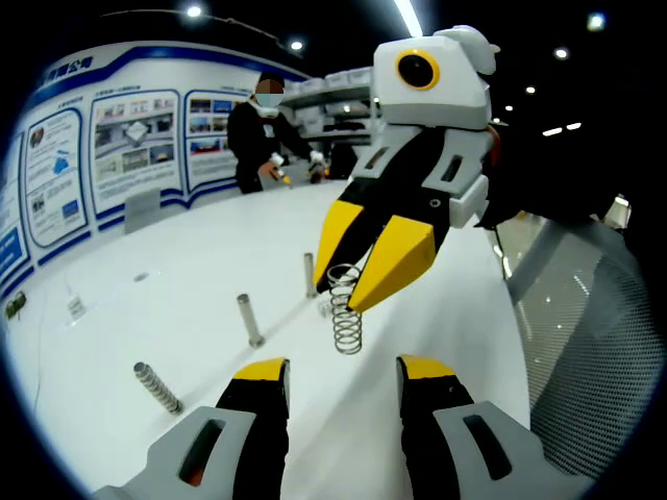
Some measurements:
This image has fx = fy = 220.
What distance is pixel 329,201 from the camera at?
0.864 meters
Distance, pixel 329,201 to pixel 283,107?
2.649 meters
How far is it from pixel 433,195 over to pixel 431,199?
0.003 meters
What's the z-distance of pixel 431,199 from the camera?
0.095 meters
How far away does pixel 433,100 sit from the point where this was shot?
0.100 meters
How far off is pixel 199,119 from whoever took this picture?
1.587 meters
